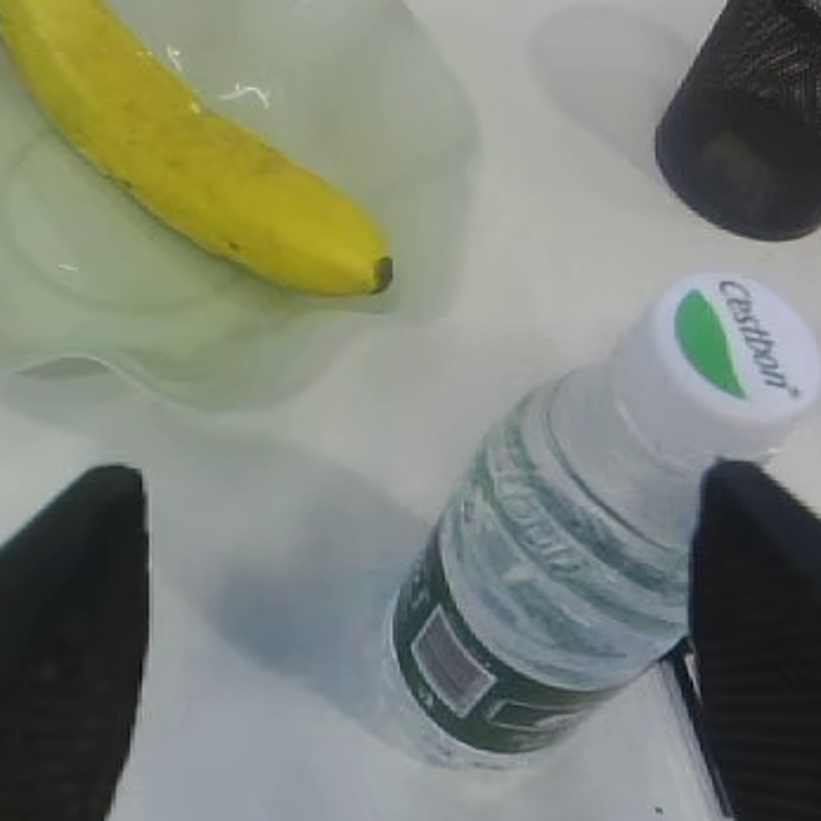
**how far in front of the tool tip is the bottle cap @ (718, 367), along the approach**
2.9 inches from the fingertips.

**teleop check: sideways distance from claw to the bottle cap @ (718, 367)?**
Probably 2.0 inches right.

